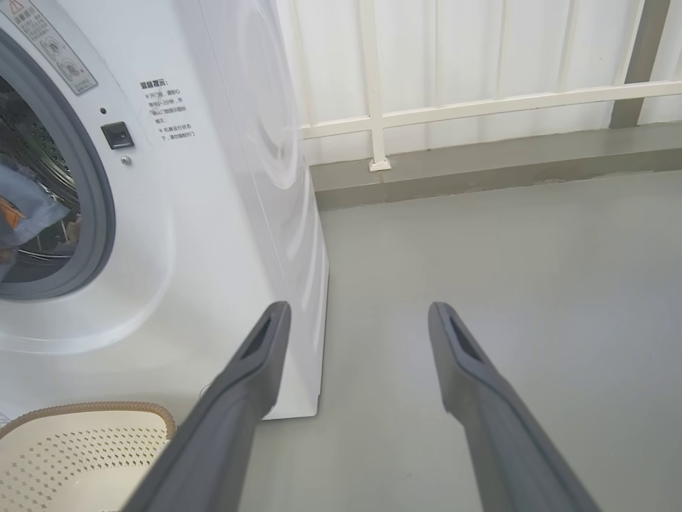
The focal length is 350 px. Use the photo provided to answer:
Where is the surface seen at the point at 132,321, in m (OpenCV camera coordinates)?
(-0.254, 0.080, 0.424)

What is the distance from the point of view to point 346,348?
652mm

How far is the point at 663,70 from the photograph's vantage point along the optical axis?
968mm

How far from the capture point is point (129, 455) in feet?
1.67

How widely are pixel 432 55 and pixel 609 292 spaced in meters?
0.77

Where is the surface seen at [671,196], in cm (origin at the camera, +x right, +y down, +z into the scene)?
(88.5, -15.9, 87.5)

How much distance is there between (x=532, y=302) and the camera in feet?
2.17

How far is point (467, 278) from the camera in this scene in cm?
75.2

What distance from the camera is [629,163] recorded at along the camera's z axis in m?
0.99

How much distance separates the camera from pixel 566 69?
3.199 ft

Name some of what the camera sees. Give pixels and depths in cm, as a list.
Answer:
- low kerb (533, 160): 102.8 cm
- white railing (462, 107): 101.1 cm

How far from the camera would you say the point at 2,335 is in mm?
447

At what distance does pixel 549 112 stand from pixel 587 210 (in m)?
0.44

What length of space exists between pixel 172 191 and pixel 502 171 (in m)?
0.98

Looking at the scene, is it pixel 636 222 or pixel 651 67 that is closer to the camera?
pixel 636 222

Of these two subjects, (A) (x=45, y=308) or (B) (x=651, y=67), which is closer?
(A) (x=45, y=308)

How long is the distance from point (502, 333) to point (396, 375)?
0.21 m
